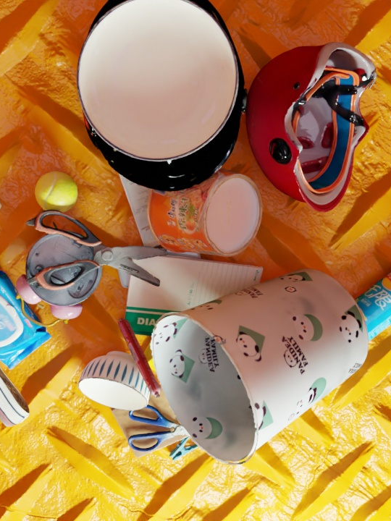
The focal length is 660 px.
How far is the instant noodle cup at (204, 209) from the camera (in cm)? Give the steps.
Opposite edges: (146, 213), (261, 213)
Real size ≈ 17.2 cm
Size in the image = 261 − 146 = 115 px
Distance from the camera = focal length × real size ÷ size in the image = 660 × 17.2 ÷ 115 = 98.7 cm
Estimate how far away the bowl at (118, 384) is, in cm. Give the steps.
Opposite edges: (78, 385), (147, 386)
Real size ≈ 11.2 cm
Size in the image = √((147 − 78)² + (386 − 385)²) = 69 px
Distance from the camera = focal length × real size ÷ size in the image = 660 × 11.2 ÷ 69 = 107.1 cm
